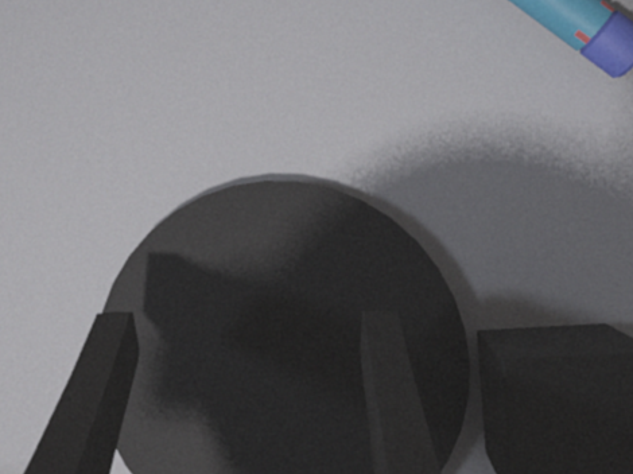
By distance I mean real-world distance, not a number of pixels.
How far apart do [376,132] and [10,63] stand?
9.1 cm

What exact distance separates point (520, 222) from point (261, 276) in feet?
0.199

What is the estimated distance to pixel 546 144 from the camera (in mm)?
152

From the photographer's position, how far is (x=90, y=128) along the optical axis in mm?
159

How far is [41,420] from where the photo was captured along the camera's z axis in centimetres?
16.4

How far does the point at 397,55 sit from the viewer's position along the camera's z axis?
153 millimetres

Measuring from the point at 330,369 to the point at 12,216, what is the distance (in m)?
0.087

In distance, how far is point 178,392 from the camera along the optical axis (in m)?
0.157

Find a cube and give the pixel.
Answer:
[573, 415]

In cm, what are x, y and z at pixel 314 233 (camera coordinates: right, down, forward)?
(-0.1, -0.1, 15.3)

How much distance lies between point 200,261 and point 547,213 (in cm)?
8.1

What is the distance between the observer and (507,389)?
12.7cm

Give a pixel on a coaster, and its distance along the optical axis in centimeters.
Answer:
(276,360), 15.5 centimeters

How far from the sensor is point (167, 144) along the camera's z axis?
158 mm

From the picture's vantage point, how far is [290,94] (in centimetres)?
15.5

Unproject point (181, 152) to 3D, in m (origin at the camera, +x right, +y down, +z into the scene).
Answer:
(-0.033, -0.020, 0.158)
